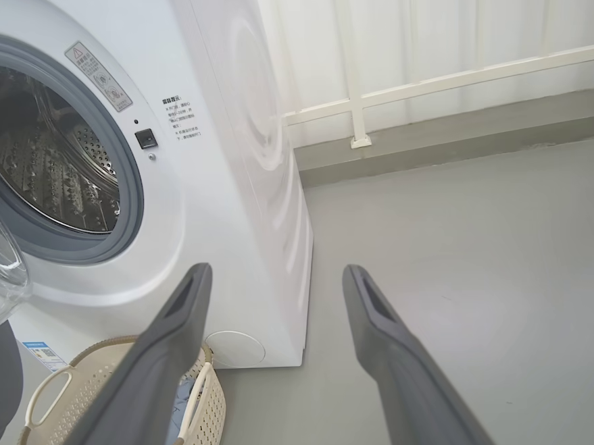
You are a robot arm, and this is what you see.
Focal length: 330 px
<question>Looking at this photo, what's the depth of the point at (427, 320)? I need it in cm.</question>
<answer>About 65.8 cm from the camera.</answer>
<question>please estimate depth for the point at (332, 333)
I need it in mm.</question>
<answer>The depth is 678 mm.</answer>
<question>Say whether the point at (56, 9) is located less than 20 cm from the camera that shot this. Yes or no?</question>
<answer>no</answer>
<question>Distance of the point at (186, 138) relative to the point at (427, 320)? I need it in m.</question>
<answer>That's roughly 0.552 m.</answer>
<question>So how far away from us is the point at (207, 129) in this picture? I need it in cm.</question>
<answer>37.3 cm.</answer>
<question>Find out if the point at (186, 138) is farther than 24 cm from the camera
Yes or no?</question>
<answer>yes</answer>
